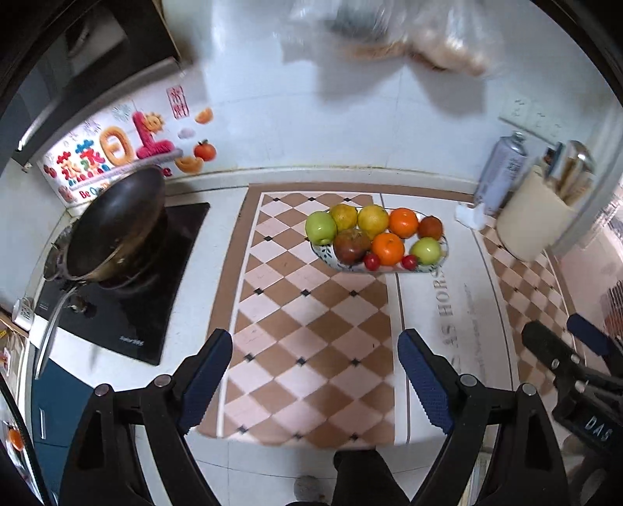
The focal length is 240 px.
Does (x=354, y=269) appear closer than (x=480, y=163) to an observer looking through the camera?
Yes

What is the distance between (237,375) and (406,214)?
41.1cm

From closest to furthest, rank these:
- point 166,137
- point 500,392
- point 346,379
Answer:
point 500,392 → point 346,379 → point 166,137

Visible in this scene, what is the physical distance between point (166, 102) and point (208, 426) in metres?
0.636

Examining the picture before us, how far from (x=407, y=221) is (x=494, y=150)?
1.146 ft

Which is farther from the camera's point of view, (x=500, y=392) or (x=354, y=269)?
(x=354, y=269)

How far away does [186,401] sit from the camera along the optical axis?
6.6cm

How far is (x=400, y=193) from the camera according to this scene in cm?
54.6

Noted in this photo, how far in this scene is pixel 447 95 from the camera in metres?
0.343

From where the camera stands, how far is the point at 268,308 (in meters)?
0.393

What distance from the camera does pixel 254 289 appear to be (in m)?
0.413

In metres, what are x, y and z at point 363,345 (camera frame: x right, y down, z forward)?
(0.078, 0.125, 0.353)

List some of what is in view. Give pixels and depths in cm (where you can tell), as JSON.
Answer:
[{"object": "cream utensil holder", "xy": [534, 217]}, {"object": "oval patterned plate", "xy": [443, 255], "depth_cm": 41.2}, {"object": "dark red apple", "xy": [351, 246], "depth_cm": 38.5}, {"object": "spray can", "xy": [502, 175], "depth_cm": 40.4}, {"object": "dark wok", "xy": [116, 225], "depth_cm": 42.4}, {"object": "black cooktop", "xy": [129, 311], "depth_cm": 38.1}]

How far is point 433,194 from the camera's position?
1.788 feet

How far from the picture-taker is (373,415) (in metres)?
0.291

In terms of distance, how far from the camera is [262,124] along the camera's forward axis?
44.2cm

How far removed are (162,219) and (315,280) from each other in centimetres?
33.6

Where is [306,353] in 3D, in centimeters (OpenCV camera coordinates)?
(-1.2, 13.6, 35.0)
